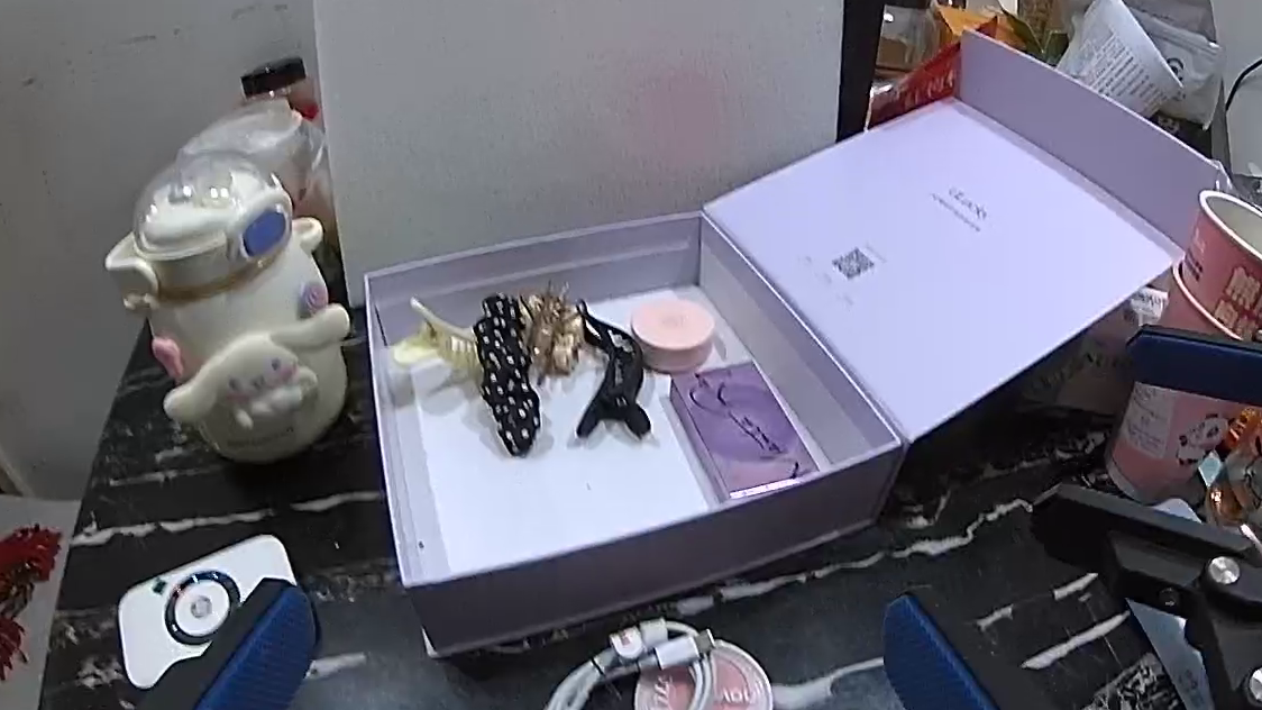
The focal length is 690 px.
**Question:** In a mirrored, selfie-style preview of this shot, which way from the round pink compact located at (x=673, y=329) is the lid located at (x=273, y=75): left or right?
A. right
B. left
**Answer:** A

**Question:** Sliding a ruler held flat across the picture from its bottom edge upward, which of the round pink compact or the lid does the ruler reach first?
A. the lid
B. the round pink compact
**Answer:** B

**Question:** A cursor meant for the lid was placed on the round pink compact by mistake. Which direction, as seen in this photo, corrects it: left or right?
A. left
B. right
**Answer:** A

